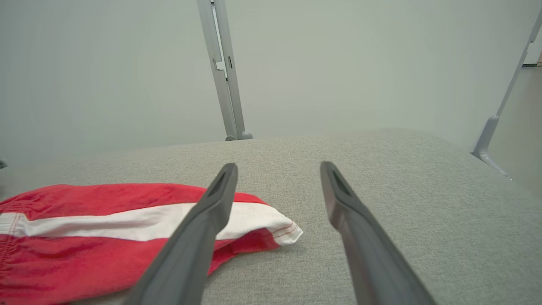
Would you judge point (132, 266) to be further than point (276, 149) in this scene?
No

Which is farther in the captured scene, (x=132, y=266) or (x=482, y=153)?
(x=482, y=153)

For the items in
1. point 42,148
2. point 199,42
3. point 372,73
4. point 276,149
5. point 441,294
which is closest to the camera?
point 441,294

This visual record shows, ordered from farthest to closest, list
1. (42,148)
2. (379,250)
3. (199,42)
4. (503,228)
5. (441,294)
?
(42,148)
(199,42)
(503,228)
(441,294)
(379,250)

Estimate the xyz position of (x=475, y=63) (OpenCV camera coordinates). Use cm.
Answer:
(67.8, -29.3, 66.2)

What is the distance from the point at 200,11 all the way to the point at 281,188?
1.888ft

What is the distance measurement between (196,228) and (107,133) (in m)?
0.893

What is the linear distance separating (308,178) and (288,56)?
0.482m

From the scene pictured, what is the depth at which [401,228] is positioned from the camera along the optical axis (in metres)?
0.225

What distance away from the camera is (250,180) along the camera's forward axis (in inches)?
12.26

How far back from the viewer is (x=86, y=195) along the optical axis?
0.718 ft

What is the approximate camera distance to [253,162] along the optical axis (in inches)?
14.10

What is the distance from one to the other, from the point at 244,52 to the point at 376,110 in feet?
1.619

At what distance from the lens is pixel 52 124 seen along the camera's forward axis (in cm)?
72.6

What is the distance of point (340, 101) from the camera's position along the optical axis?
0.726m

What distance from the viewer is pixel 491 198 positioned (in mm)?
256

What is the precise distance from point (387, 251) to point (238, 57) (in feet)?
2.258

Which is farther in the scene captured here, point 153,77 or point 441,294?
point 153,77

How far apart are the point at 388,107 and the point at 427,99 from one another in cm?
14.0

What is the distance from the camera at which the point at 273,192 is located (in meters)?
0.286

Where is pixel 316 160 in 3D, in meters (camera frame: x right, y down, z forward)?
(0.076, 0.014, 0.350)

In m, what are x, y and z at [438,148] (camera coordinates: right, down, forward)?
(0.302, -0.006, 0.370)

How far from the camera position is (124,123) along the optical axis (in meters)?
0.735
